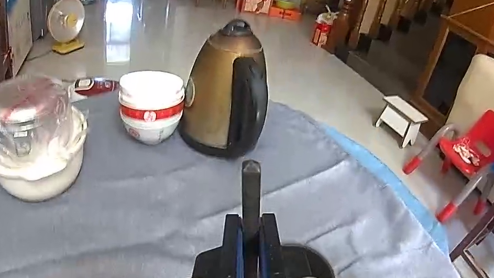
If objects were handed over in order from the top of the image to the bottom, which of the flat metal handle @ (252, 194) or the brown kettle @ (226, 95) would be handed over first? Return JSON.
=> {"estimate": "the brown kettle"}
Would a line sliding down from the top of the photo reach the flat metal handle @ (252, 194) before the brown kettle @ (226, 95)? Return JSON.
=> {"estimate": "no"}
